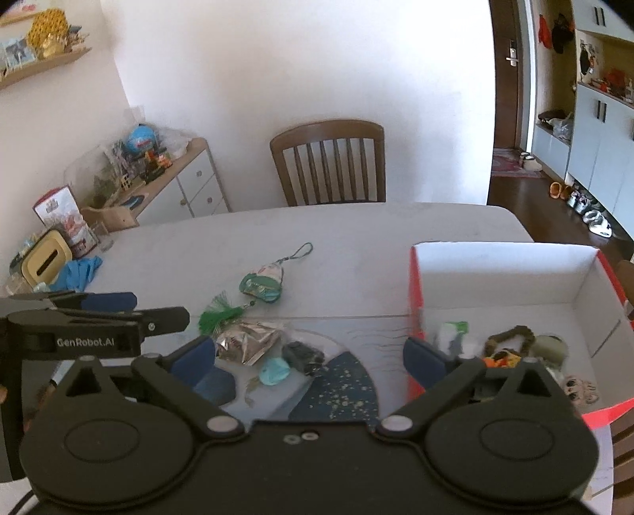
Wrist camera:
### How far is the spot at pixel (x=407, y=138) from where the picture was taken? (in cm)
~112.3 cm.

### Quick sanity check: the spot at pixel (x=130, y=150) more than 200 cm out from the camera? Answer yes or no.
No.

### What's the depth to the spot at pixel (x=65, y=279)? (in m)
~0.603 m.

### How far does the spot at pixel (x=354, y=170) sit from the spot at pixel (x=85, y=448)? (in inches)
~49.6 in.

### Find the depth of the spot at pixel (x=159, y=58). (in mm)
~936 mm.

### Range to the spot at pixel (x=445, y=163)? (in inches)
~46.2 in.

